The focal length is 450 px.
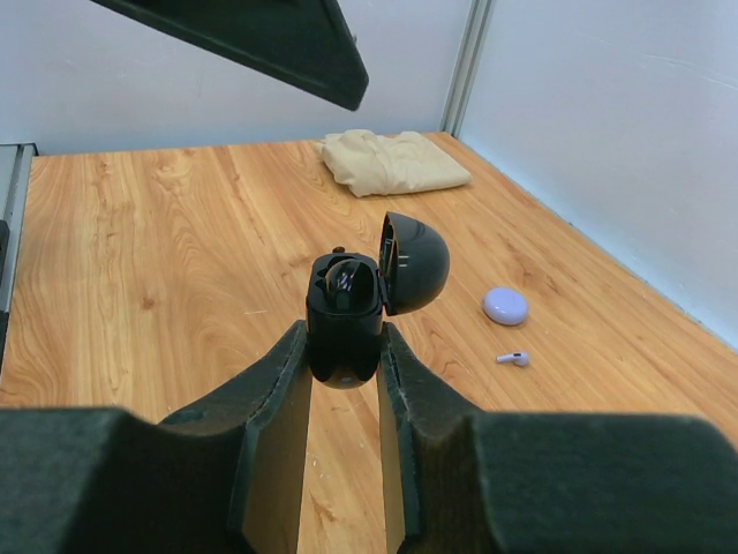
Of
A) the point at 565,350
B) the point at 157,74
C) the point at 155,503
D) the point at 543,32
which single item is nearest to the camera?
the point at 155,503

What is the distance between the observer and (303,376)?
11.5 cm

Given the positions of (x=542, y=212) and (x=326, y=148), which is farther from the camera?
(x=542, y=212)

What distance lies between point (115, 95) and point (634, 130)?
73.2 cm

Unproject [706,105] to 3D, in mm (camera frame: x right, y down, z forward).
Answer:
(400, -198, 521)

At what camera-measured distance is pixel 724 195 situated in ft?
1.707

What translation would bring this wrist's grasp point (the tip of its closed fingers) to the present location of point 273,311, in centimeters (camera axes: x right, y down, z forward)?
(-8.7, 1.8, 31.0)

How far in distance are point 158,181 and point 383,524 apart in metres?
0.524

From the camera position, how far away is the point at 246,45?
142 mm

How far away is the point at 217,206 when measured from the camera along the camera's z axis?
0.591m

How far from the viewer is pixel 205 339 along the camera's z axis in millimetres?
417

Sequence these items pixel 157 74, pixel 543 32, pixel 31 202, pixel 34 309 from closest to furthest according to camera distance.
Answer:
pixel 34 309 < pixel 31 202 < pixel 157 74 < pixel 543 32

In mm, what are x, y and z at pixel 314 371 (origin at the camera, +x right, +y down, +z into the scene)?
(-14, 27, 125)

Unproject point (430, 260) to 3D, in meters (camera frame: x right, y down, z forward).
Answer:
(0.017, -0.004, 0.117)

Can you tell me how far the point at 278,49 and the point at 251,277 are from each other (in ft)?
1.216

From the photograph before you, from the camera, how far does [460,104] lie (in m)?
0.896

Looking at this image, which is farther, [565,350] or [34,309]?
[565,350]

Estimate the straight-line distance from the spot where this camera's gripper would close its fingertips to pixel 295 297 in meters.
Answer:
0.337

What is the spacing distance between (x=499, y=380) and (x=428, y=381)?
363 millimetres

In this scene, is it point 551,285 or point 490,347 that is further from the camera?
point 551,285

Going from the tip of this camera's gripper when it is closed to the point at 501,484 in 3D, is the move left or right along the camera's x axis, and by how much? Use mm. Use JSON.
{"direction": "right", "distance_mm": 16}

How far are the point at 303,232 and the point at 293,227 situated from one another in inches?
0.65

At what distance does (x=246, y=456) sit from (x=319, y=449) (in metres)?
0.312

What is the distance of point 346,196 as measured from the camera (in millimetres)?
657

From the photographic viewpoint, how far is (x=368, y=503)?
0.324 meters

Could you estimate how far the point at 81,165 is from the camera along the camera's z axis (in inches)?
24.42

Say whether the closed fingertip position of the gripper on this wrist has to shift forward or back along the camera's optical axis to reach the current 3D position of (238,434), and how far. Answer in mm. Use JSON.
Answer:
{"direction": "back", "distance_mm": 88}
